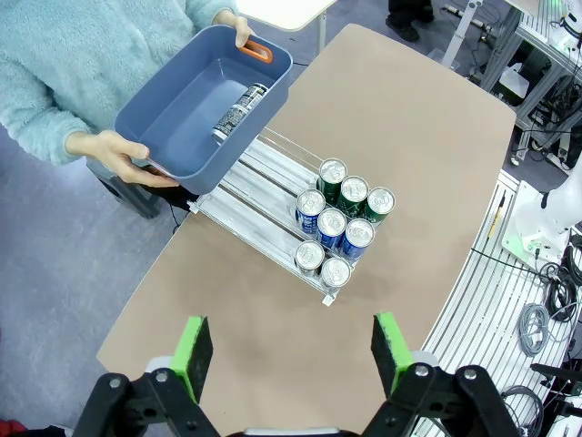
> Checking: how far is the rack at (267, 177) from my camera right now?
The photo places the rack at (267, 177) at a depth of 74.6 centimetres.
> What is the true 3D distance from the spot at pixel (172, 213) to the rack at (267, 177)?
As the crow flies, the spot at pixel (172, 213) to the rack at (267, 177) is 110.4 centimetres.
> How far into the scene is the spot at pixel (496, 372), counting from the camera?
Judging by eye, the spot at pixel (496, 372) is 71.4 centimetres from the camera.
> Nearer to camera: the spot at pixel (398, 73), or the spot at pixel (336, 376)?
Checking the spot at pixel (398, 73) against the spot at pixel (336, 376), the one with less depth is the spot at pixel (336, 376).
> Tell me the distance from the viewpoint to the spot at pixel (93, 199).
The distance between the lens and the spot at pixel (93, 199) is 171.3 centimetres.
